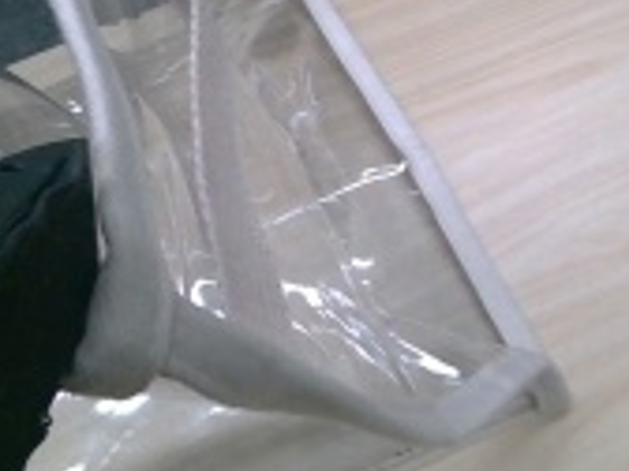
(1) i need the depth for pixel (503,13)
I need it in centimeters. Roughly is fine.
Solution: About 33 cm from the camera.
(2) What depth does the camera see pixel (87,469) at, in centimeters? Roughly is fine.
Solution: Pixel (87,469) sits about 28 cm away.
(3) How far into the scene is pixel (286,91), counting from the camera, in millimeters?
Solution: 330 mm.
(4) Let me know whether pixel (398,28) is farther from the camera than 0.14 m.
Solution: Yep.
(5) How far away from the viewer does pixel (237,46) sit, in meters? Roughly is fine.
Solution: Roughly 0.34 m from the viewpoint.
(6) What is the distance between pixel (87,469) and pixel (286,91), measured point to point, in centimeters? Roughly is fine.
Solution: My estimate is 16 cm.
